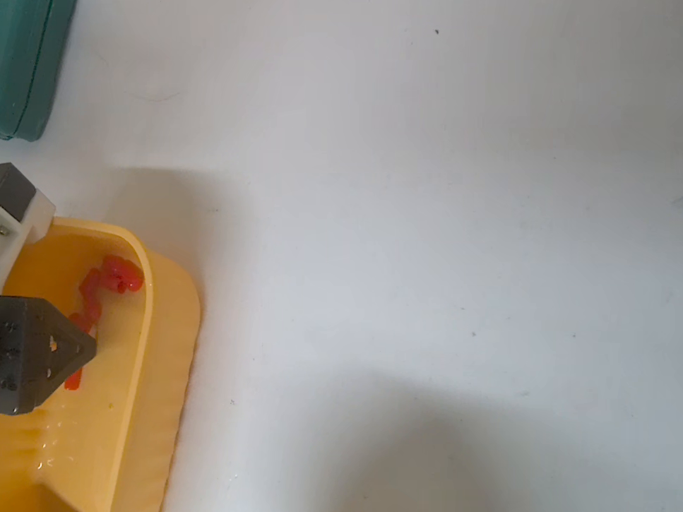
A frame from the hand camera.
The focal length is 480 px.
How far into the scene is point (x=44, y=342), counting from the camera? Estimated at 268 mm.
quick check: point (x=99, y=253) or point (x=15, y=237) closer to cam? Point (x=15, y=237) is nearer.
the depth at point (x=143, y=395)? The camera is 260 mm from point (x=143, y=395).
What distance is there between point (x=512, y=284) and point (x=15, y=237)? Roughly 298 mm in a straight line.
